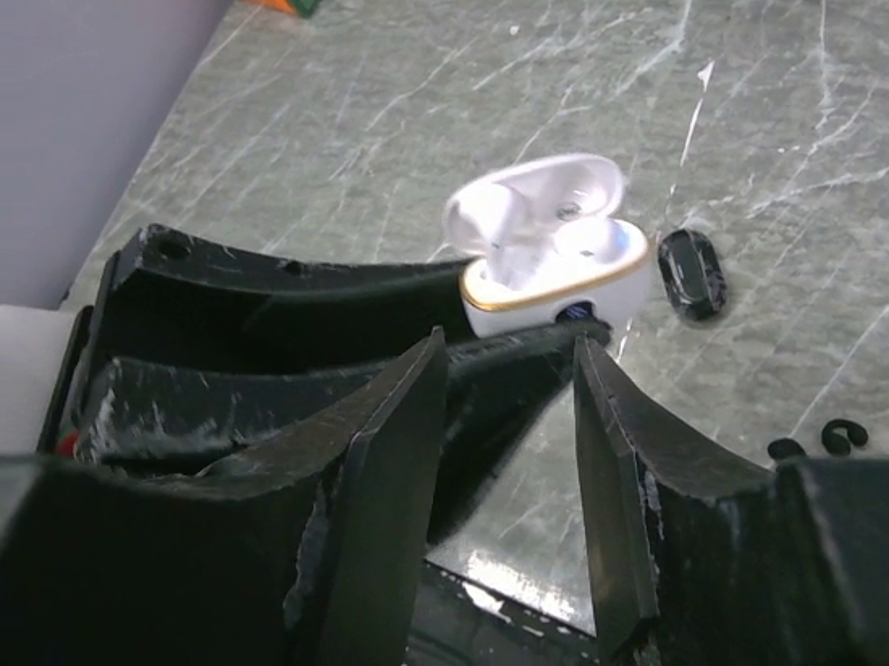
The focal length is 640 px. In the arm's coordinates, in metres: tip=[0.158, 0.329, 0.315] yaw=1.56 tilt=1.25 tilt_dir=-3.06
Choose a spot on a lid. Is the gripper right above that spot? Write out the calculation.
Lid: at (566, 188)
Going straight down, the gripper lands at: (531, 374)
Error right in the image ≈ 0.011 m
Error up in the image ≈ 0.052 m
Image right, in the arm's axes = (cos(yaw), sin(yaw)) = (cos(1.56), sin(1.56)) = (0.011, 1.000)
Image up, in the arm's axes = (-sin(yaw), cos(yaw)) = (-1.000, 0.011)
Move = error right · image right + error up · image up = 0.011 · (0.011, 1.000) + 0.052 · (-1.000, 0.011) = (-0.052, 0.012) m
Target = tip + move = (0.158, 0.329) + (-0.052, 0.012) = (0.106, 0.341) m
Length of the move = √((-0.052)² + 0.012²) = 0.053 m
Lined up (within 0.02 m)? 0.053 ≥ 0.02, so no
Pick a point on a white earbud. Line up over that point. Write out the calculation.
White earbud: at (584, 238)
Going straight down, the gripper lands at: (531, 374)
Error right in the image ≈ 0.017 m
Error up in the image ≈ 0.036 m
Image right, in the arm's axes = (cos(yaw), sin(yaw)) = (cos(1.56), sin(1.56)) = (0.011, 1.000)
Image up, in the arm's axes = (-sin(yaw), cos(yaw)) = (-1.000, 0.011)
Move = error right · image right + error up · image up = 0.017 · (0.011, 1.000) + 0.036 · (-1.000, 0.011) = (-0.036, 0.017) m
Target = tip + move = (0.158, 0.329) + (-0.036, 0.017) = (0.122, 0.346) m
Length of the move = √((-0.036)² + 0.017²) = 0.040 m
Lined up already (within 0.02 m)? 0.040 ≥ 0.02, so no
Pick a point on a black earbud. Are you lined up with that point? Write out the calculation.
Black earbud: at (857, 432)
Going straight down, the gripper lands at: (531, 374)
Error right in the image ≈ 0.136 m
Error up in the image ≈ 0.014 m (measured parallel to the ground, though from here the point appears below the landing spot)
Image right, in the arm's axes = (cos(yaw), sin(yaw)) = (cos(1.56), sin(1.56)) = (0.011, 1.000)
Image up, in the arm's axes = (-sin(yaw), cos(yaw)) = (-1.000, 0.011)
Move = error right · image right + error up · image up = 0.136 · (0.011, 1.000) + 0.014 · (-1.000, 0.011) = (-0.013, 0.136) m
Target = tip + move = (0.158, 0.329) + (-0.013, 0.136) = (0.145, 0.465) m
Length of the move = √((-0.013)² + 0.136²) = 0.137 m
Lined up (within 0.02 m)? 0.137 ≥ 0.02, so no
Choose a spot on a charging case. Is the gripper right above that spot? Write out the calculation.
Charging case: at (555, 285)
Going straight down, the gripper lands at: (531, 374)
Error right in the image ≈ 0.009 m
Error up in the image ≈ 0.022 m
Image right, in the arm's axes = (cos(yaw), sin(yaw)) = (cos(1.56), sin(1.56)) = (0.011, 1.000)
Image up, in the arm's axes = (-sin(yaw), cos(yaw)) = (-1.000, 0.011)
Move = error right · image right + error up · image up = 0.009 · (0.011, 1.000) + 0.022 · (-1.000, 0.011) = (-0.022, 0.009) m
Target = tip + move = (0.158, 0.329) + (-0.022, 0.009) = (0.136, 0.338) m
Length of the move = √((-0.022)² + 0.009²) = 0.024 m
Lined up (within 0.02 m)? 0.024 ≥ 0.02, so no
